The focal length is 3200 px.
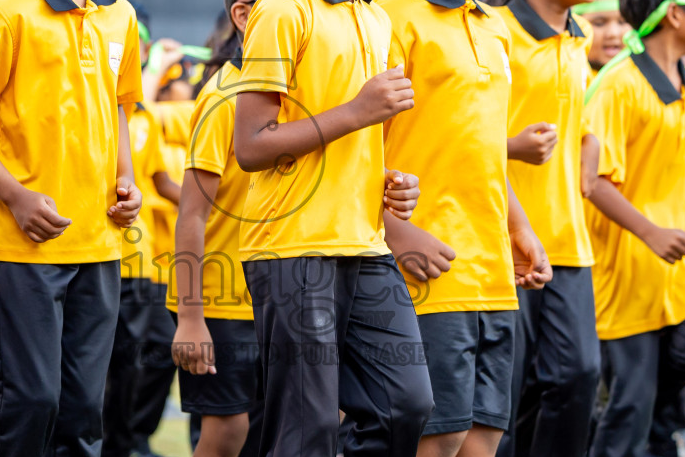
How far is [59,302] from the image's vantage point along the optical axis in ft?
28.2

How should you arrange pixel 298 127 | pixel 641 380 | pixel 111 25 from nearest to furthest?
pixel 298 127 < pixel 111 25 < pixel 641 380

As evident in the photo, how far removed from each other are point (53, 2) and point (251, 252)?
1.26 m

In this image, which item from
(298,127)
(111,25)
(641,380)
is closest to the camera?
(298,127)

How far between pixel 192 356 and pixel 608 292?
387cm

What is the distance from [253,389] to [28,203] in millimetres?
1798

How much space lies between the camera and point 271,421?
7.77 m

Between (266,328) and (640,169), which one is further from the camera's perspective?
(640,169)

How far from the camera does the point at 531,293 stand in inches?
423

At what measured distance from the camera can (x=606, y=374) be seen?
1245 centimetres

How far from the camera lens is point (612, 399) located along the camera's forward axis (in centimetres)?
1189

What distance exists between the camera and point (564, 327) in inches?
420

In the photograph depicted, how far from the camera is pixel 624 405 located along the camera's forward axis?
11.8 m

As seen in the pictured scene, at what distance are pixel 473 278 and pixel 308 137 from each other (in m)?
1.33

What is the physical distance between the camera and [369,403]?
7978 mm

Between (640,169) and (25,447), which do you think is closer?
(25,447)

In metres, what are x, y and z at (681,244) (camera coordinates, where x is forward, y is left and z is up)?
(11.12, -1.18, -0.06)

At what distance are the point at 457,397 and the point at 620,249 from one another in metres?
3.61

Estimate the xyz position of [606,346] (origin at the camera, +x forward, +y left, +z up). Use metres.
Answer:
(12.27, -1.01, -0.45)

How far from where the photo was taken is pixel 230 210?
9.99 m

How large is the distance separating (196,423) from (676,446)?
2.29m

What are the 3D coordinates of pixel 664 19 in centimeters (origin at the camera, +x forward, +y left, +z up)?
(1243, -125, 81)

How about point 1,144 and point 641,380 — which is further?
point 641,380
